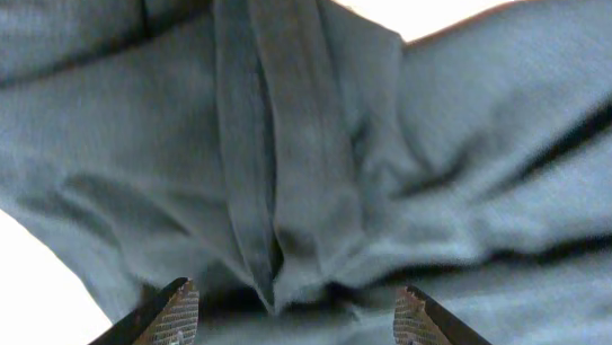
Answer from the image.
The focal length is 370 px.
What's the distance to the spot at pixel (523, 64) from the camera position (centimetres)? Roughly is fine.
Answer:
14 centimetres
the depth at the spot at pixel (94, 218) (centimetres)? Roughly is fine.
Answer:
20 centimetres
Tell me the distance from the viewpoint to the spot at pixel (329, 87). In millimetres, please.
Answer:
139 millimetres
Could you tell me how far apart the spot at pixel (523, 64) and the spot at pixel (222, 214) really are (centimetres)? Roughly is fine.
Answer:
15 centimetres
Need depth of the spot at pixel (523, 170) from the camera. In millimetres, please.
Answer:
166 millimetres
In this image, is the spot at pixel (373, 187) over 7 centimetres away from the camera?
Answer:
yep
